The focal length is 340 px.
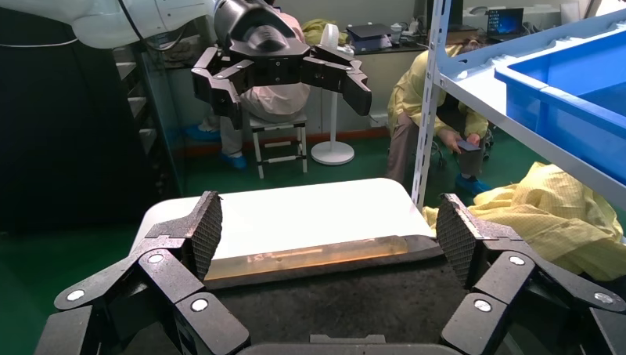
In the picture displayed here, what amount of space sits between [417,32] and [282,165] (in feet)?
4.788

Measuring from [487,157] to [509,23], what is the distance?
98.9 centimetres

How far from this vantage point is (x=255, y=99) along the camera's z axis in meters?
2.033

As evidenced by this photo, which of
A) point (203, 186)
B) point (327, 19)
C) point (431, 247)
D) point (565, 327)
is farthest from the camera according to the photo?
point (327, 19)

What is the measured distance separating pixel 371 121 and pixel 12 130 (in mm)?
2230

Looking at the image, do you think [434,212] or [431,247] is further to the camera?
[434,212]

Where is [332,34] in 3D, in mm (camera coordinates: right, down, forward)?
(115, -855, 2059)

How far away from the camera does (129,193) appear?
1893 mm

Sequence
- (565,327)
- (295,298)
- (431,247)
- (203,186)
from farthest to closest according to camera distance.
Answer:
1. (203,186)
2. (431,247)
3. (295,298)
4. (565,327)

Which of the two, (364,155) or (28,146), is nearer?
(28,146)

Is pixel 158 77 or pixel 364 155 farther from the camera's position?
pixel 364 155

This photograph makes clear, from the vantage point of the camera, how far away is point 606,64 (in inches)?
16.84

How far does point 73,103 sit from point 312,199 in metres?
1.436

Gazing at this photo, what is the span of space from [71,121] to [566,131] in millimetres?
1914

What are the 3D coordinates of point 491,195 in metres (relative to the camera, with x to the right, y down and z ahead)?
(0.417, 0.042, 0.797)

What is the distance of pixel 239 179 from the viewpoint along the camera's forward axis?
236.2 cm

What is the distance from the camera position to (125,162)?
178.7 cm

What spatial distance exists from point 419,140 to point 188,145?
2.201 metres

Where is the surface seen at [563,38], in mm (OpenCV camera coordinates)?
(448, -248, 610)

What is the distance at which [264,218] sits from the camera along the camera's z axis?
701 millimetres

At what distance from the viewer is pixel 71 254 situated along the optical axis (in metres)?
1.868

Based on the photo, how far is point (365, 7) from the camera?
2.615 m

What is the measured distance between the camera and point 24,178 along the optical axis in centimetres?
174.2
